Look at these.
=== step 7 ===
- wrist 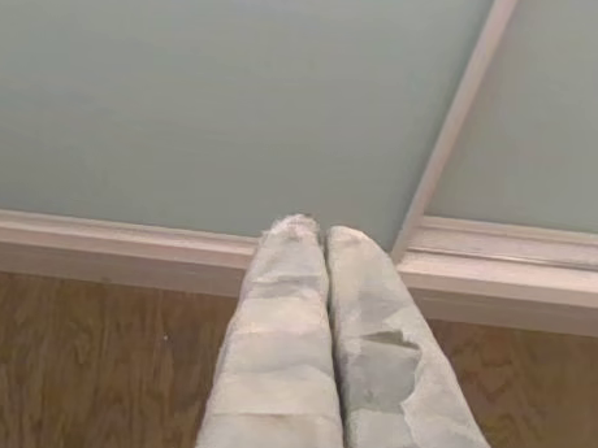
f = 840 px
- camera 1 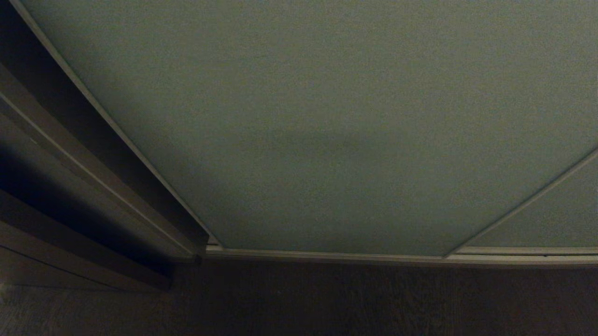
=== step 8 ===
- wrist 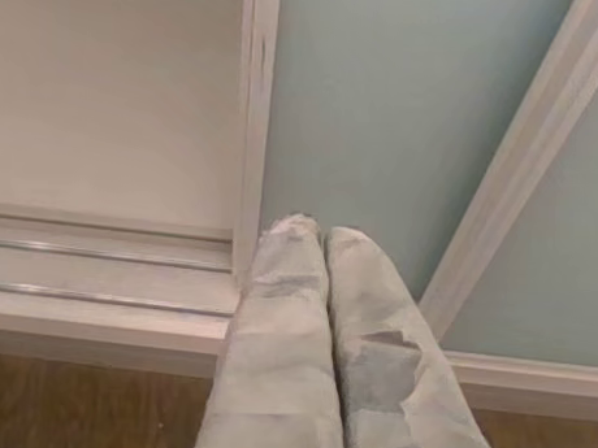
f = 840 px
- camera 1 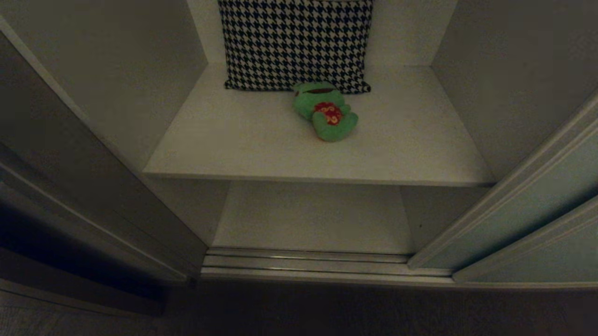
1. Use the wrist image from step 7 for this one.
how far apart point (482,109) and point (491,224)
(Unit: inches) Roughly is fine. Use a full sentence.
As the crow flies, point (482,109) to point (491,224) is 5 inches.
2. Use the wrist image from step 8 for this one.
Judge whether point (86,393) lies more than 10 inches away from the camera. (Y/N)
Y
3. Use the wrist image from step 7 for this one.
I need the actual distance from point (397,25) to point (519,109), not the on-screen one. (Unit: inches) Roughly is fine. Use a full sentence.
The Euclidean distance from point (397,25) to point (519,109) measures 4 inches.
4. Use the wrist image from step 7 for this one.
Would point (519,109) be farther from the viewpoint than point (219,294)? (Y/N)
N
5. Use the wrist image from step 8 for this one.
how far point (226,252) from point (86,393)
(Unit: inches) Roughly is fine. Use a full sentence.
The estimated distance from point (86,393) to point (226,252) is 7 inches.
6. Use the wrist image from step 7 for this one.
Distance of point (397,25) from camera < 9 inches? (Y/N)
N
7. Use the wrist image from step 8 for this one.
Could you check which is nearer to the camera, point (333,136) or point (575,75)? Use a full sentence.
Of point (333,136) and point (575,75), nearest the camera position is point (575,75).
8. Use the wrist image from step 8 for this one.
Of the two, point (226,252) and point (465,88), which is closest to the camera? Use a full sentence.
Weighing point (226,252) against point (465,88) for camera distance, the nearer is point (465,88).
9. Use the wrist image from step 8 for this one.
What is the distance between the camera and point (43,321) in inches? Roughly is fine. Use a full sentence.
The depth of point (43,321) is 26 inches.
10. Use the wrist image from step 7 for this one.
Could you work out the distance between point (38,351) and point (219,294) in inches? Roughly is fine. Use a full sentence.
The segment joining point (38,351) and point (219,294) has a length of 7 inches.
